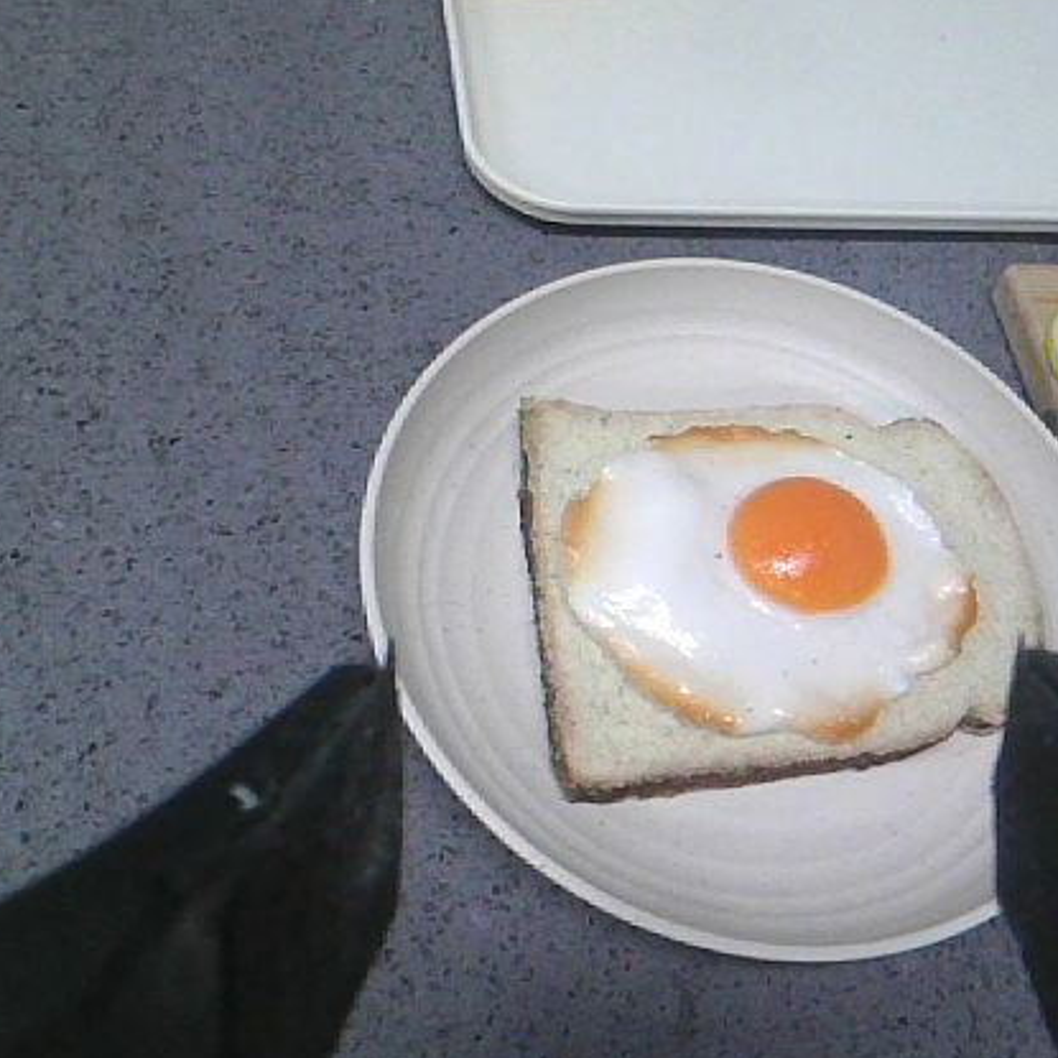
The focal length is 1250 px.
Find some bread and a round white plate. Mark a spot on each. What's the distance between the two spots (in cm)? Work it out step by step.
Bread: pixel (618, 743), depth ≈ 28.6 cm
Round white plate: pixel (873, 860), depth ≈ 29.7 cm
Difference across the image ≈ 6.7 cm
Depth difference = 29.7 - 28.6 = 1.1 cm
Total distance = √(difference across the image² + depth difference²) = √(6.7² + 1.1²) = 6.8 cm
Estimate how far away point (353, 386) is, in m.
0.349
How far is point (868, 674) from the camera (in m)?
0.304
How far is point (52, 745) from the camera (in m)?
0.275
